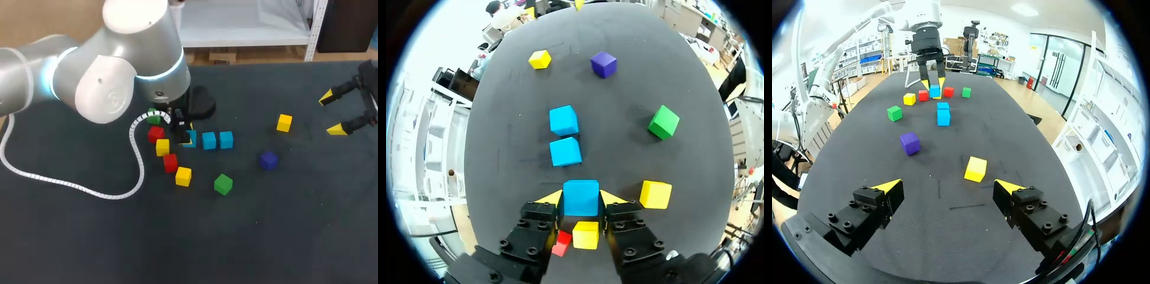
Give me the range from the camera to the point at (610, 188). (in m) 0.155 meters
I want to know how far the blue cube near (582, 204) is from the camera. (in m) 0.097 meters
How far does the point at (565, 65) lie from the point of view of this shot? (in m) 0.208 meters
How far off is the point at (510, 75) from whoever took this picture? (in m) 0.243 meters
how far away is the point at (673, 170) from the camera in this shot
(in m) 0.139 meters
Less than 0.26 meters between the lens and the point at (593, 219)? Yes
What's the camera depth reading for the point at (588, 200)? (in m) 0.098 meters
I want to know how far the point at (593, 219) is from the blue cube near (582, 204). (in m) 0.079 meters
